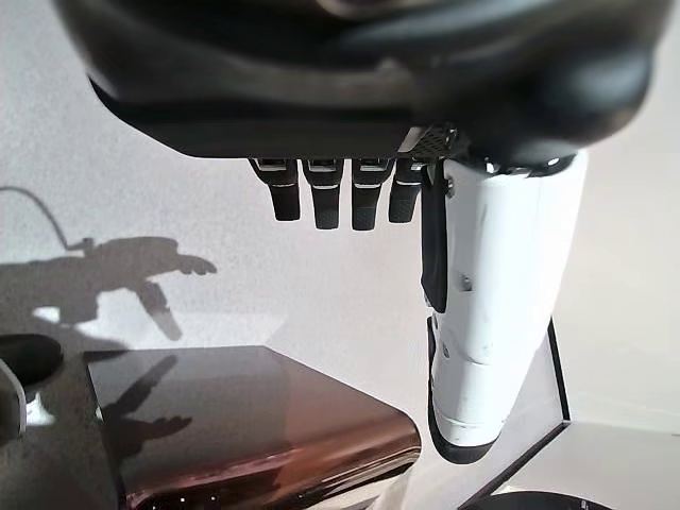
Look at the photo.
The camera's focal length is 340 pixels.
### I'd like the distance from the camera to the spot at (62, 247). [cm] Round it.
48 cm

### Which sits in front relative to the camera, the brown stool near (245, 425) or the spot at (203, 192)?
The brown stool near (245, 425)

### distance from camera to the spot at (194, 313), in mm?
589 mm

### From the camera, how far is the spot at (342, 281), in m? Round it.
0.82 m

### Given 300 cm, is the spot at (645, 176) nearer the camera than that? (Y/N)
Y

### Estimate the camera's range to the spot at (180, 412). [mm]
311 mm

